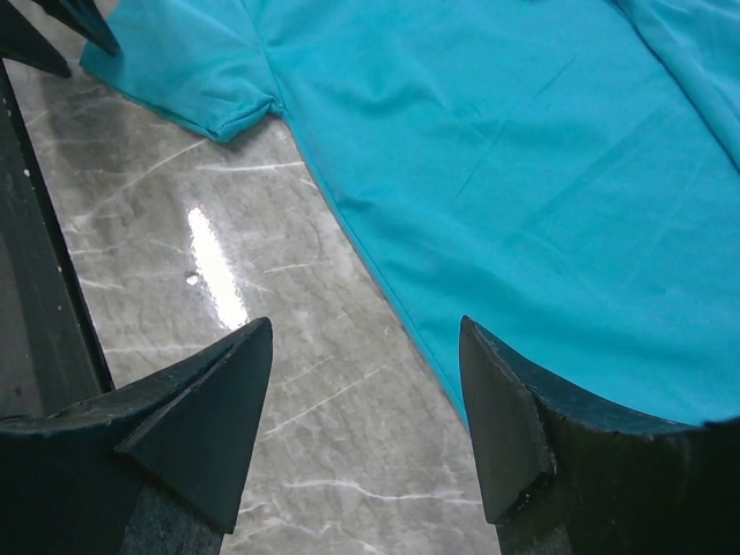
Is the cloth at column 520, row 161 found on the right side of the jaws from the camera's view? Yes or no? Yes.
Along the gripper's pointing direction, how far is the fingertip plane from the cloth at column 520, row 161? 19.1 cm along the approach axis.
